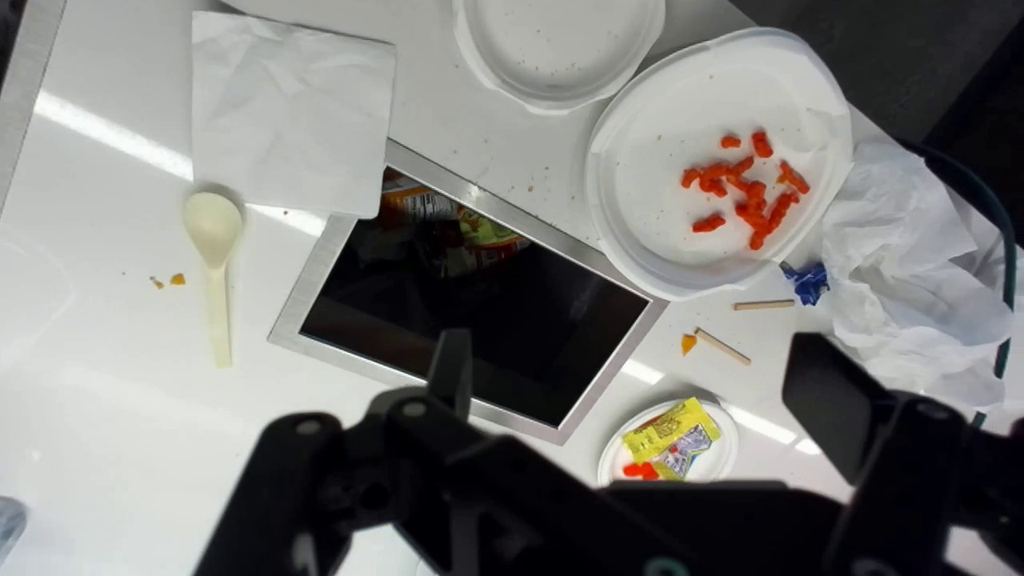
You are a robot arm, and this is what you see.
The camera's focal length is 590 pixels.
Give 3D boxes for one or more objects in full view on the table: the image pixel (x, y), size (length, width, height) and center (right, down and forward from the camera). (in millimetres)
- white plate: [702, 103], [210, 197, 30], [162, -91, 456] mm

